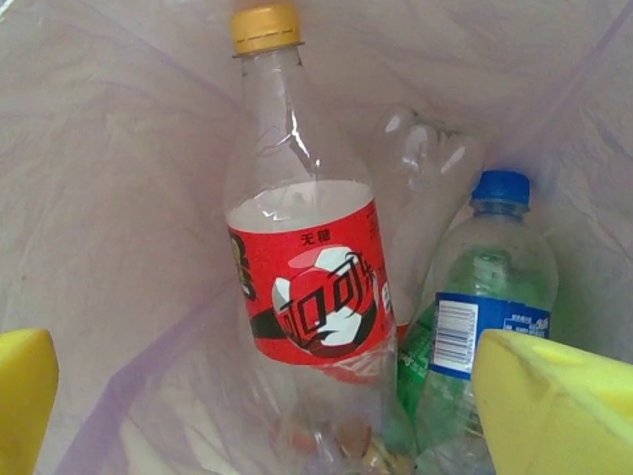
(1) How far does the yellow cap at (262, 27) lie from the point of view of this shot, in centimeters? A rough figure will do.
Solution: 22 cm.
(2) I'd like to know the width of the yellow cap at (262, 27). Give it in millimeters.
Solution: 17 mm.
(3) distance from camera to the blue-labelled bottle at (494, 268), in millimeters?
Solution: 272 mm.
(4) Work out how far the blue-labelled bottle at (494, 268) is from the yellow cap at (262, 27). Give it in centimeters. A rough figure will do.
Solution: 17 cm.
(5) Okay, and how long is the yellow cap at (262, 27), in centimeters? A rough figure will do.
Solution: 3 cm.
